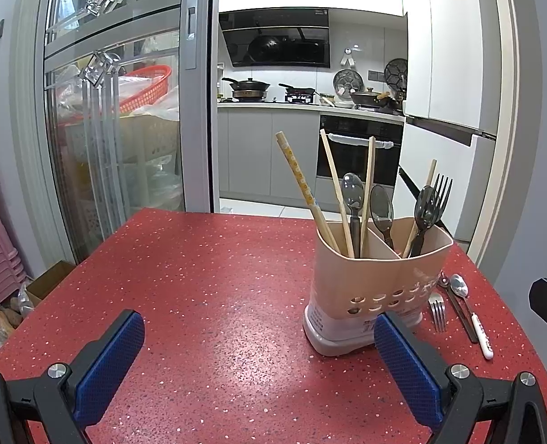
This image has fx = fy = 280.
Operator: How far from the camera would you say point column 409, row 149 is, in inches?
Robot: 45.8 in.
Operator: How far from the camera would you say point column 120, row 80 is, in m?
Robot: 0.602 m.
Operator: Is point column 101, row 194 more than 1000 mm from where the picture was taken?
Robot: Nope.
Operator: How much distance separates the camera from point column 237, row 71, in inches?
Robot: 88.2 in.
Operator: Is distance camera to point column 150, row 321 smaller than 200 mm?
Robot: Nope.
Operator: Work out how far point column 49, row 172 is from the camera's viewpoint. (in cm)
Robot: 74.4 cm.
